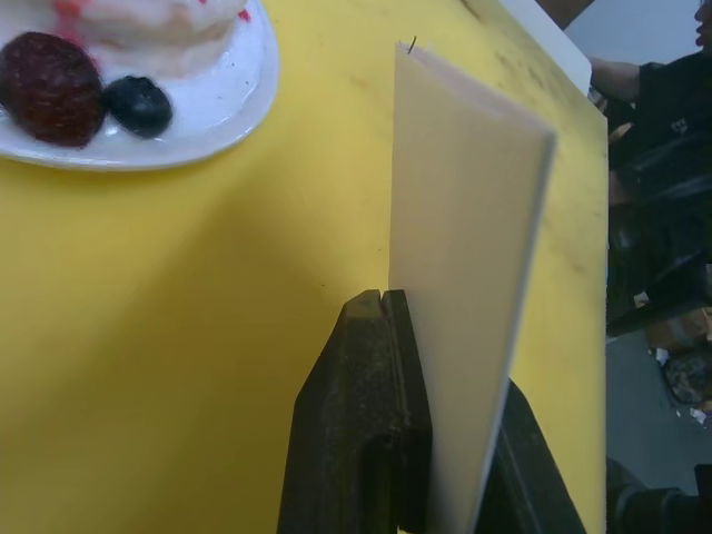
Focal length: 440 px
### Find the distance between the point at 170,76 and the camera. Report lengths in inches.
about 4.5 in

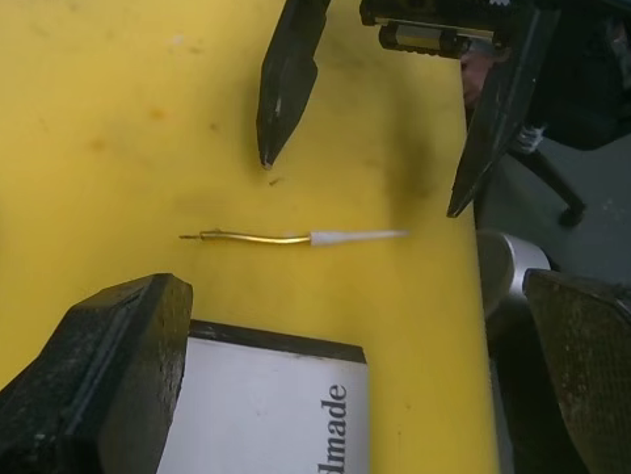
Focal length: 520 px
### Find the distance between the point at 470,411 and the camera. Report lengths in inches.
about 7.0 in

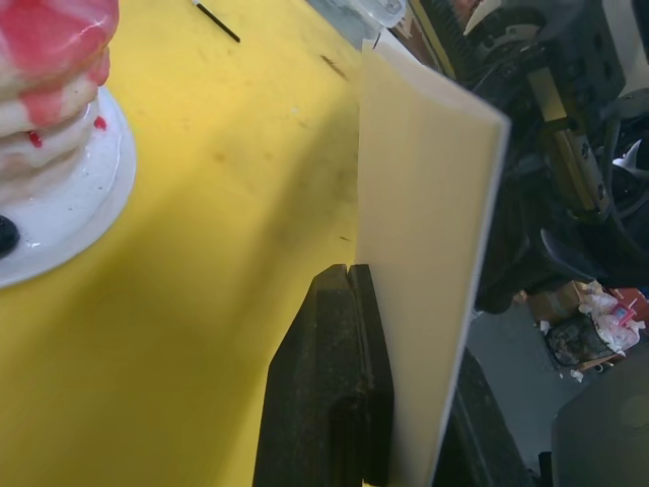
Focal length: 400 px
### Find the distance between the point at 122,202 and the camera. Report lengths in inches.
about 5.5 in

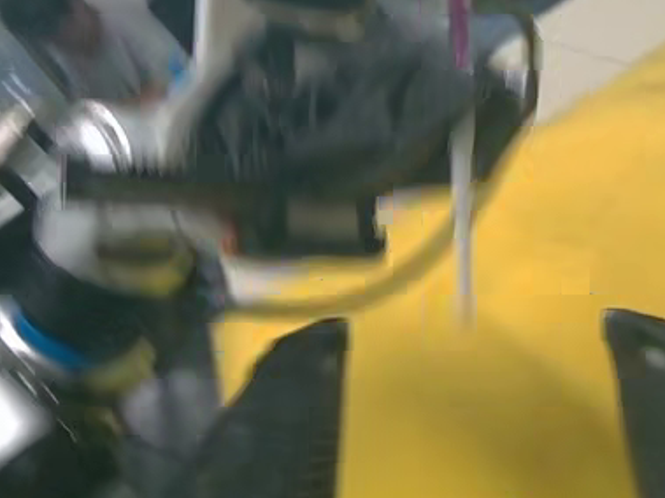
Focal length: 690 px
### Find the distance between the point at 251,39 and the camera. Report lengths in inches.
about 8.0 in

